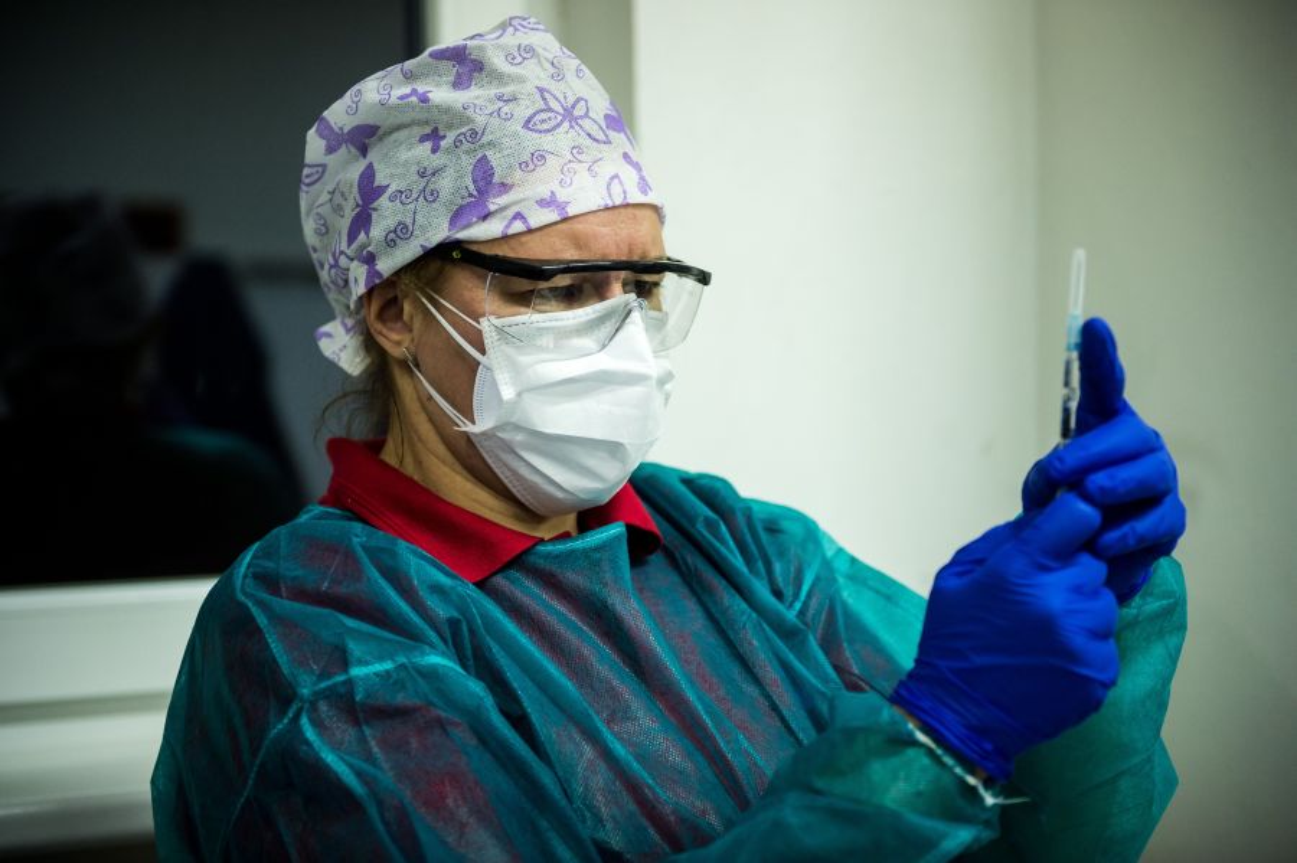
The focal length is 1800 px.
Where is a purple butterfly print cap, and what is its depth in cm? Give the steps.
Location: (457, 163)
Edges: (307, 241), (598, 85)
Span in the image = √((598 − 307)² + (241 − 85)²) = 330 px
Actual span ≈ 19.9 cm
Depth = focal length × actual span ÷ span in the image = 1800 × 19.9 ÷ 330 = 108.5 cm
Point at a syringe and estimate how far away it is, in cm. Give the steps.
Location: (1072, 347)
Edges: (1067, 440), (1080, 249)
Span in the image = √((1080 − 1067)² + (440 − 249)²) = 191 px
Actual span ≈ 10.8 cm
Depth = focal length × actual span ÷ span in the image = 1800 × 10.8 ÷ 191 = 101.8 cm
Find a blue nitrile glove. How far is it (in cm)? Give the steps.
Location: (1016, 638)
Edges: (961, 754), (1080, 497)
Span in the image = √((1080 − 961)² + (754 − 497)²) = 283 px
Actual span ≈ 14.4 cm
Depth = focal length × actual span ÷ span in the image = 1800 × 14.4 ÷ 283 = 91.6 cm
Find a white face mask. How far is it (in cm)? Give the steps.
Location: (562, 404)
Edges: (456, 424), (672, 381)
Span in the image = √((672 − 456)² + (424 − 381)²) = 220 px
Actual span ≈ 13.2 cm
Depth = focal length × actual span ÷ span in the image = 1800 × 13.2 ÷ 220 = 108.0 cm
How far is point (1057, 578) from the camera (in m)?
0.915
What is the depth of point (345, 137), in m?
1.101
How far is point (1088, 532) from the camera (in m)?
0.921
